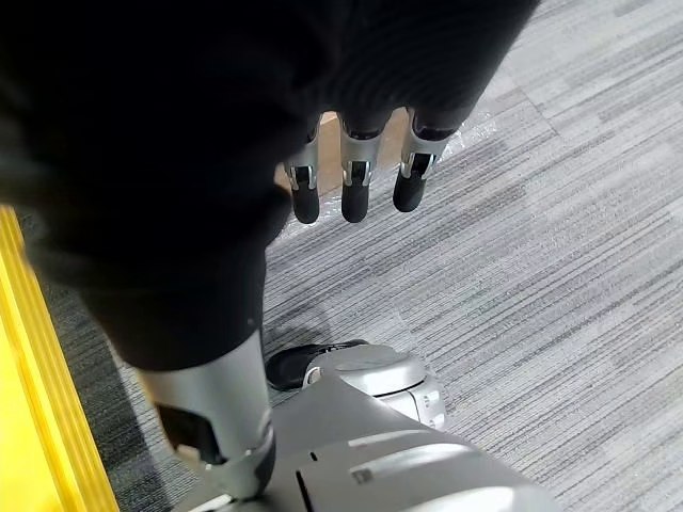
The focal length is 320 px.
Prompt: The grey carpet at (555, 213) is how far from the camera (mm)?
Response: 608 mm.

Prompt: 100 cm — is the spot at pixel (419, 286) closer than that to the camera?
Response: Yes.

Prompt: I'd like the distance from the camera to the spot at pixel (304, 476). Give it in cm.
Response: 10.1 cm.

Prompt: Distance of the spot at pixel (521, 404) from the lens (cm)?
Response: 53.4 cm.

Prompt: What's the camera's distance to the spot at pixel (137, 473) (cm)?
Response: 49.1 cm.

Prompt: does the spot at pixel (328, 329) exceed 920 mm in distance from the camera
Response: No.

